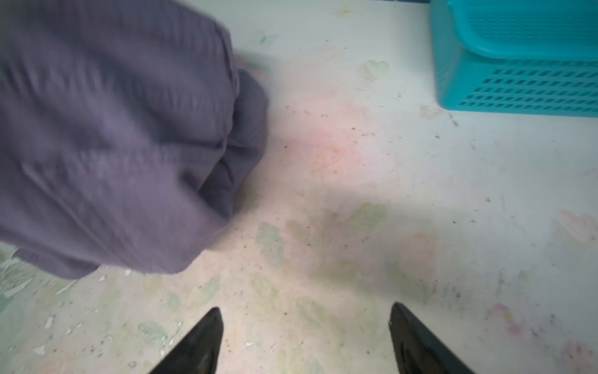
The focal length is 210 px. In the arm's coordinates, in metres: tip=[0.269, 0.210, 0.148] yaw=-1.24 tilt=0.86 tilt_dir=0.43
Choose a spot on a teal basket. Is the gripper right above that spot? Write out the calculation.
Teal basket: at (515, 51)
Spot straight below the gripper: (315, 298)
Error right in the picture ≈ 0.178 m
Error up in the picture ≈ 0.180 m
Picture right, in the arm's axes = (cos(yaw), sin(yaw)) = (cos(-1.24), sin(-1.24)) = (0.325, -0.946)
Picture up, in the arm's axes = (-sin(yaw), cos(yaw)) = (0.946, 0.325)
Move = error right * picture right + error up * picture up = 0.178 * (0.325, -0.946) + 0.180 * (0.946, 0.325) = (0.228, -0.110) m
Target = tip + move = (0.269, 0.210) + (0.228, -0.110) = (0.497, 0.100) m
Distance to move = sqrt(0.228^2 + (-0.110)^2) = 0.253 m
Lined up (within 0.02 m)? 0.253 >= 0.02, so no
